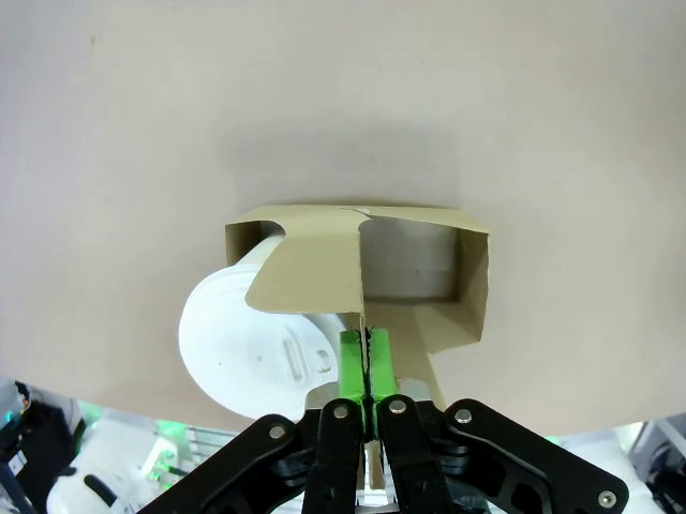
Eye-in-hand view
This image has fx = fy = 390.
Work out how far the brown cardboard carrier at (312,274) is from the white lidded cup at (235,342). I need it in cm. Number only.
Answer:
5.7
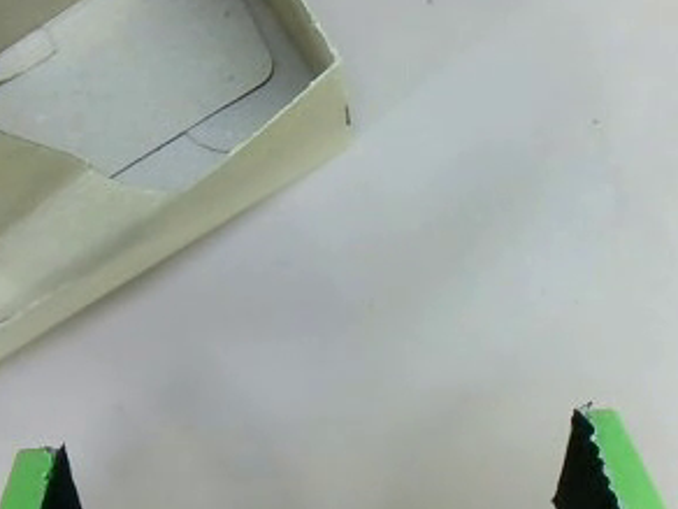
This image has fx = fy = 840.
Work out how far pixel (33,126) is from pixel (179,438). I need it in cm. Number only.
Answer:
10.4
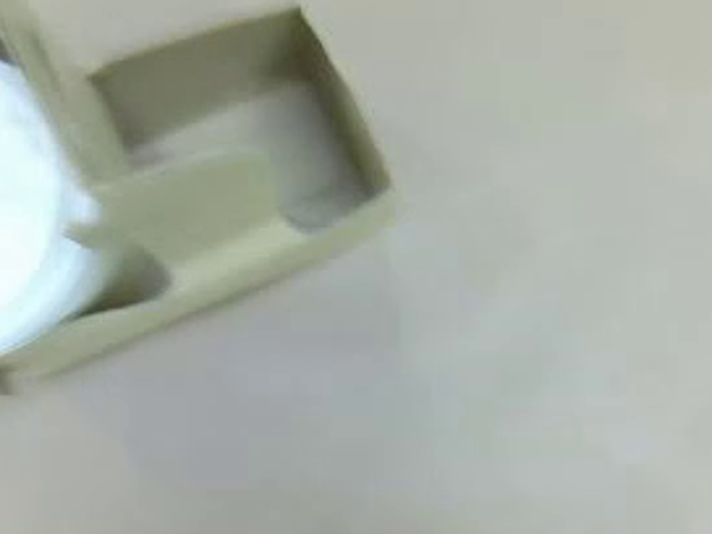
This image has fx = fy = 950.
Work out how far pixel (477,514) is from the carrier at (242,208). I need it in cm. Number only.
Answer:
19.2
